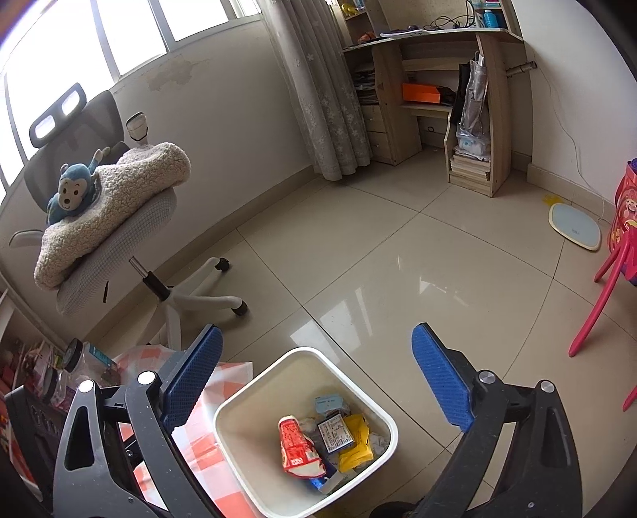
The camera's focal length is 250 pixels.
the white office chair at 141,229 camera distance	46 centimeters
excess range of the surface at 368,77 relative to the bin at 234,430	70 centimeters
the surface at 280,218 range from camera	124 centimeters
camera range to the small printed box at 335,432	39 centimeters
farther object (the yellow packet at 356,442 | the red cup at 296,447)	the yellow packet
the surface at 421,417 vs the wooden desk at 495,113 nearer	the surface at 421,417
the surface at 301,320 range from camera	75 centimeters
camera range to the surface at 248,404	35 centimeters
